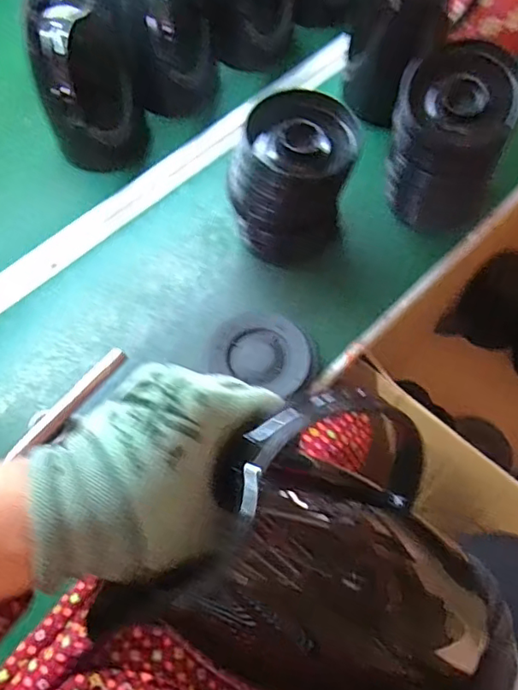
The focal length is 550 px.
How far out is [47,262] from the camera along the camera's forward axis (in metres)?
0.685

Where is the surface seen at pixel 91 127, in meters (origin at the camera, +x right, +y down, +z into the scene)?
(-0.215, -0.279, 0.708)

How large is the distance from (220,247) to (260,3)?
37.2cm

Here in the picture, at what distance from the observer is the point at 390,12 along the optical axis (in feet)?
2.209

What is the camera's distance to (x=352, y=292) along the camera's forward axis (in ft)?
2.272

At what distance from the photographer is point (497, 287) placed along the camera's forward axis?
3.573ft

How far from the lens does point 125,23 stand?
71.0 cm

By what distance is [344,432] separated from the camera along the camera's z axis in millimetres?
508

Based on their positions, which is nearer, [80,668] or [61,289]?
[80,668]

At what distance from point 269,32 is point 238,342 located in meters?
0.502

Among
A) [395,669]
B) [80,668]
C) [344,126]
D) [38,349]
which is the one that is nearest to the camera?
[395,669]

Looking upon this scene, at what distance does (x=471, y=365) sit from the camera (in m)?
1.011

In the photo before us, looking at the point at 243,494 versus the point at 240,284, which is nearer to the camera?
the point at 243,494

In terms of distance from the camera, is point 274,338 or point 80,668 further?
point 274,338

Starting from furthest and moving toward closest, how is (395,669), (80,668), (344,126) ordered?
1. (344,126)
2. (80,668)
3. (395,669)

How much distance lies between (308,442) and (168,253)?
327 mm

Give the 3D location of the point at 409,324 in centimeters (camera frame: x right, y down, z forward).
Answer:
(27.6, -3.7, 101.6)

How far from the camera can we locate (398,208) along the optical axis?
0.719 m

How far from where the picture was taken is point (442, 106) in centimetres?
60.3

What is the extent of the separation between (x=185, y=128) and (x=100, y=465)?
27.77 inches

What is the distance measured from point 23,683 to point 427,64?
0.671 m

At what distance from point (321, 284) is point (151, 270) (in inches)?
8.36

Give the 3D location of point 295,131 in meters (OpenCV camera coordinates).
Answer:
(0.038, -0.223, 0.578)
